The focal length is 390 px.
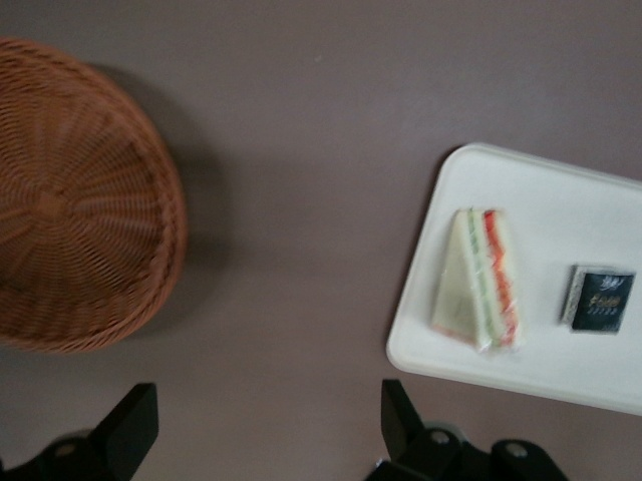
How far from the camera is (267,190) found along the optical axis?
40.4 cm

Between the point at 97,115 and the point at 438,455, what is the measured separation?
0.404 metres

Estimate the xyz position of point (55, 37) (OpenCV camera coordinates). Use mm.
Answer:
(-250, -194, 362)

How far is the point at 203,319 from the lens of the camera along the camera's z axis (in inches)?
17.54

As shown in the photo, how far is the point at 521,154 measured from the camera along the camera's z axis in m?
0.395

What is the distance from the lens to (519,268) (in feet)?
1.409

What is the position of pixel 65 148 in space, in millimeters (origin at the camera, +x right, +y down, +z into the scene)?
(-251, -94, 377)

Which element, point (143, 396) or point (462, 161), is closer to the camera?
point (143, 396)

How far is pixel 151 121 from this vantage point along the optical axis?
1.257 feet

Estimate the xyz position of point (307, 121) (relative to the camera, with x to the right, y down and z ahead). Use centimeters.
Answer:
(-1.6, -12.3, 38.6)

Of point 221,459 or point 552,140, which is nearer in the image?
point 552,140

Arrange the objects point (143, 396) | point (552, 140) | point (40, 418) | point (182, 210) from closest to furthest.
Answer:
1. point (143, 396)
2. point (182, 210)
3. point (552, 140)
4. point (40, 418)

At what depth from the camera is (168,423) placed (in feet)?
1.596

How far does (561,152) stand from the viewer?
0.396 m

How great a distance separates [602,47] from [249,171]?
1.183 feet

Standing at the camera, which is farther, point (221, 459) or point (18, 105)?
point (221, 459)

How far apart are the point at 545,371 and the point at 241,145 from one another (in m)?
0.439

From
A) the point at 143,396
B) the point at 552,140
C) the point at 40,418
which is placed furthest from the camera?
the point at 40,418

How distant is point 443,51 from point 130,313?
1.301 feet

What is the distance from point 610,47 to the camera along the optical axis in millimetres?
369

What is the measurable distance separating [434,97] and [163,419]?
48.9 centimetres

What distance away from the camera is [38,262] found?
0.410 meters

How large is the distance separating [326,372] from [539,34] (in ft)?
1.371
